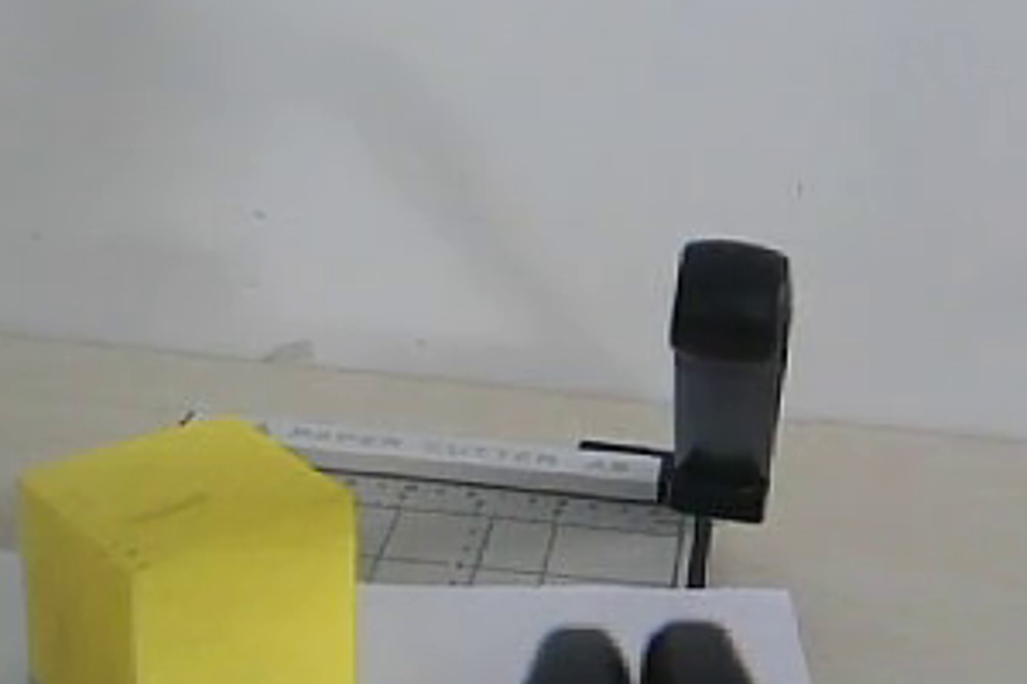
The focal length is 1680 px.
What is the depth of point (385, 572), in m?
0.507
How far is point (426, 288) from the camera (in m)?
0.698
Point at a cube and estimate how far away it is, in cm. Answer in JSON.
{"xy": [183, 552], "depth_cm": 39.4}
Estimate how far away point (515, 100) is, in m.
0.659
